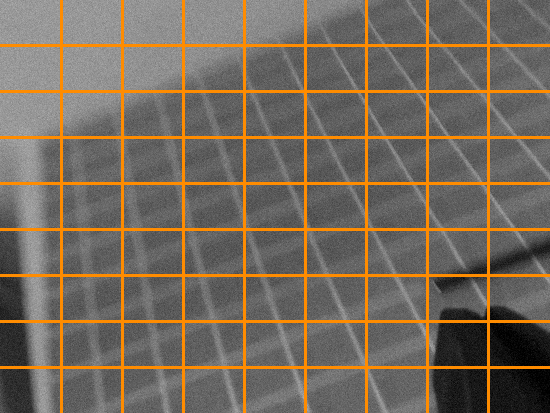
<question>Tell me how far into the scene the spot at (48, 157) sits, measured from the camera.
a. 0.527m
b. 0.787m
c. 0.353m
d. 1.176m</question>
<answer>a</answer>
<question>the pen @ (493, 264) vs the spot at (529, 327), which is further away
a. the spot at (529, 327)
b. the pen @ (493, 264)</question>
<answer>b</answer>
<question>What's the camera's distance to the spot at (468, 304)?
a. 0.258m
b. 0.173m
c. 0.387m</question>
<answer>c</answer>
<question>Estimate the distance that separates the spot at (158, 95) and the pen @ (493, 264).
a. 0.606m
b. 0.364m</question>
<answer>b</answer>
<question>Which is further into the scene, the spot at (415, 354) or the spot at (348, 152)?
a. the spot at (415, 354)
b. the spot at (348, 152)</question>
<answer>b</answer>
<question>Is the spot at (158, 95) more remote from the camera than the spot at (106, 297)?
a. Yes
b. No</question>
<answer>a</answer>
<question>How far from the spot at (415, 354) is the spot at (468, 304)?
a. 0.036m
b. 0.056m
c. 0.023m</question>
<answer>b</answer>
